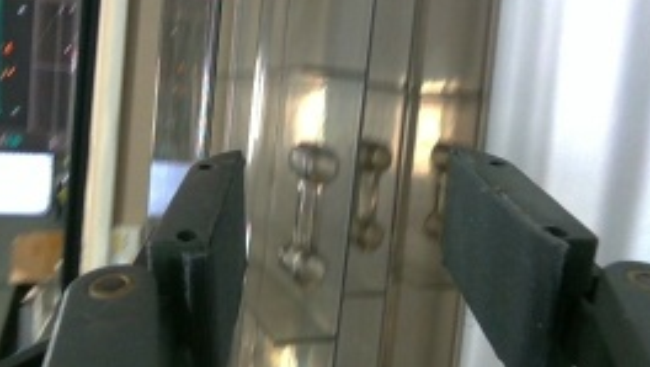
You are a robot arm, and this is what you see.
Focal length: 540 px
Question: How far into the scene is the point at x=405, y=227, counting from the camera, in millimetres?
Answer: 190

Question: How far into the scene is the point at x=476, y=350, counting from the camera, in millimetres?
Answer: 201

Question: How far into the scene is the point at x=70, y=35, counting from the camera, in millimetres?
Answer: 1546

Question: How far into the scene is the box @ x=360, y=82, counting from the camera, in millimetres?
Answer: 175

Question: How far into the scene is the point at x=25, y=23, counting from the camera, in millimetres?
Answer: 1493

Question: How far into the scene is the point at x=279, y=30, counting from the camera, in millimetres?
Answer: 164

